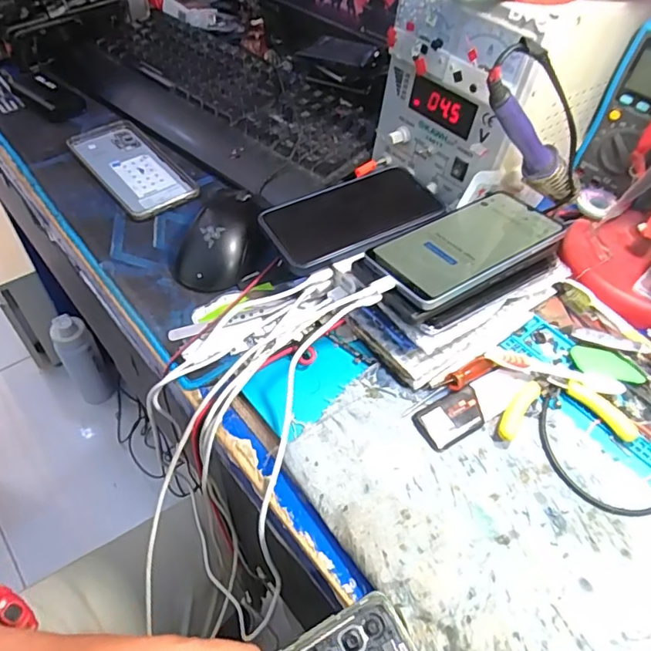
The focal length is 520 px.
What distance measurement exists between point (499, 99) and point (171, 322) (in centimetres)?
30.7

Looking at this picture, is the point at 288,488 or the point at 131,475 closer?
the point at 288,488

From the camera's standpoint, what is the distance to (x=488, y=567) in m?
0.32

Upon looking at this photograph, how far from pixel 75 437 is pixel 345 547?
3.791ft

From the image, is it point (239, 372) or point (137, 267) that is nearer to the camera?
point (239, 372)

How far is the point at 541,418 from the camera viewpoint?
390 millimetres

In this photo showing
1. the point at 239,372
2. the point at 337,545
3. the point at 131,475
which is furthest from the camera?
the point at 131,475

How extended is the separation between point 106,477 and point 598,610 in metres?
1.14

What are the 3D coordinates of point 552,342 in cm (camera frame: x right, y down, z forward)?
(19.4, 1.5, 44.3)

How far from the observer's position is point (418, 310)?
0.38 m

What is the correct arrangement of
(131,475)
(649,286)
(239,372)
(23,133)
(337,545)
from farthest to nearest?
(131,475), (23,133), (649,286), (239,372), (337,545)

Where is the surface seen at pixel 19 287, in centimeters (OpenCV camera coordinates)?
(-69.0, -8.6, 116.9)

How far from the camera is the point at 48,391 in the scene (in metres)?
1.34

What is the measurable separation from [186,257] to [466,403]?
0.895 ft

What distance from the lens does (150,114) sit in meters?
0.63

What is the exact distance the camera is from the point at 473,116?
0.45m

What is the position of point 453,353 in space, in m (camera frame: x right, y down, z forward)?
(0.102, 0.022, 0.413)

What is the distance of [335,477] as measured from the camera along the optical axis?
353mm

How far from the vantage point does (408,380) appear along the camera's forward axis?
0.40 metres

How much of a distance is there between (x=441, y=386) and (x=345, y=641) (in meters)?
0.20

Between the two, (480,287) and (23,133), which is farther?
(23,133)

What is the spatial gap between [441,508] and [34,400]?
1.30 m

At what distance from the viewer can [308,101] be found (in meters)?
0.62
